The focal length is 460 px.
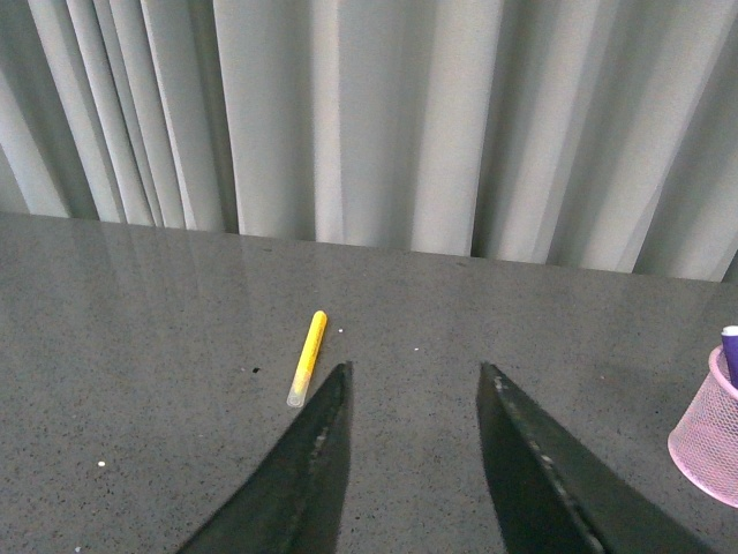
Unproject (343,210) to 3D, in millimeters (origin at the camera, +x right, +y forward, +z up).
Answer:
(-37, 652, 103)

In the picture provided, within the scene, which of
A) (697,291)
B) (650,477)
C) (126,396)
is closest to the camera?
(650,477)

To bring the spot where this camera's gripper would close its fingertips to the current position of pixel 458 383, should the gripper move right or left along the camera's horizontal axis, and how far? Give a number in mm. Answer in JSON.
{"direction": "right", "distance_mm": 78}

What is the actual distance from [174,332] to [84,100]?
1.172 ft

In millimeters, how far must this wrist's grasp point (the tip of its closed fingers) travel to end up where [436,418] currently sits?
326

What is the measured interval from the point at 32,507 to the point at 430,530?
0.920 ft

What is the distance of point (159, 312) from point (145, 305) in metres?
0.025

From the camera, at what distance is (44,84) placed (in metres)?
0.629

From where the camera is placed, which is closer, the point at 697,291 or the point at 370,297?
the point at 370,297

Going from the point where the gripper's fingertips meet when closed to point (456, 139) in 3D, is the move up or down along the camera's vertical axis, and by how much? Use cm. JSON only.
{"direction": "up", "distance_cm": 20.5}

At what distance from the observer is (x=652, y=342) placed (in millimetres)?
522

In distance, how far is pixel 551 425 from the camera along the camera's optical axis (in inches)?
3.05

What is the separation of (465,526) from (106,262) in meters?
0.554

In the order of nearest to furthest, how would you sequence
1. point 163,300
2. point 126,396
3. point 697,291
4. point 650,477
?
point 650,477, point 126,396, point 163,300, point 697,291

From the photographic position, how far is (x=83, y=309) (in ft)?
1.724

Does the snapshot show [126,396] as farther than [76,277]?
No

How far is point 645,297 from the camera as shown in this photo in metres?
0.605

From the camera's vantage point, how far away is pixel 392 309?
552 mm

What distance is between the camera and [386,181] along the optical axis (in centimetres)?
64.4

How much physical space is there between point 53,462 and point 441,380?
332mm

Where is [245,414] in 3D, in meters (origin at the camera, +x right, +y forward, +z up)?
(-0.109, 0.402, -0.115)

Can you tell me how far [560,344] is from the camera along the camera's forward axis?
1.675 feet

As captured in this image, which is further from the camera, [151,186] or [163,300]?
[151,186]

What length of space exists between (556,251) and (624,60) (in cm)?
26.7

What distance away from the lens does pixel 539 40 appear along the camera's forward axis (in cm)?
52.9

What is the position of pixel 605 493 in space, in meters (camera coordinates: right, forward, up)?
(0.033, 0.063, -0.029)

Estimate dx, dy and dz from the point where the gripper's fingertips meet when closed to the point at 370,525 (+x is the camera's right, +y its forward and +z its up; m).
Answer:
(-0.008, 0.220, -0.148)
